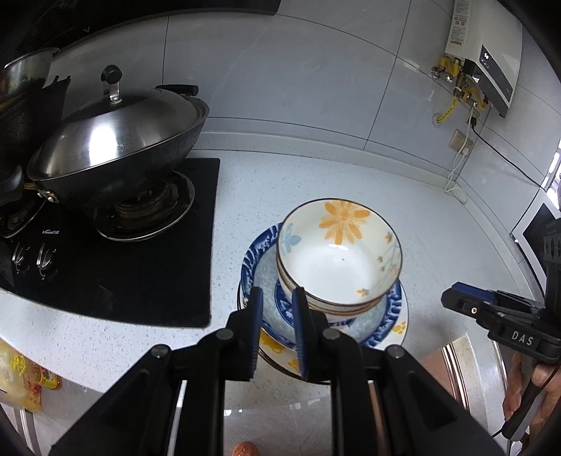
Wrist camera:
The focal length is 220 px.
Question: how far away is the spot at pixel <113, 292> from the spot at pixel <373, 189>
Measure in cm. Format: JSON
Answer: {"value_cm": 61.8}

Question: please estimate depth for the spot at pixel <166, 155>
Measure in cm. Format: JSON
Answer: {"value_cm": 22.3}

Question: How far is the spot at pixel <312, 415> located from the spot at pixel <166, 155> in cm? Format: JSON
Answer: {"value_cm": 34.6}

